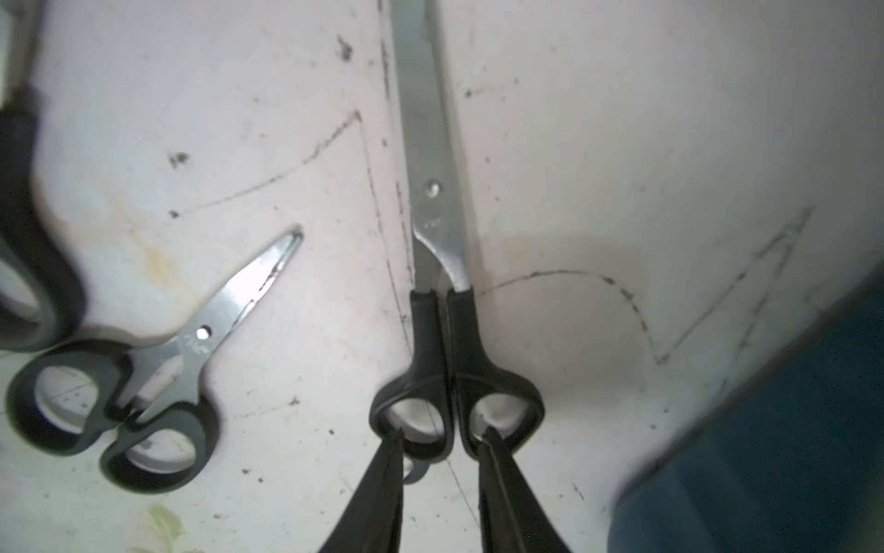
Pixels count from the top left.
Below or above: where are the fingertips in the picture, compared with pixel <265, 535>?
Above
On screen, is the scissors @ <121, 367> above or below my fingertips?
Above
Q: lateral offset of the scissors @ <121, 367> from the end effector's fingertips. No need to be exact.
Left by 4 in
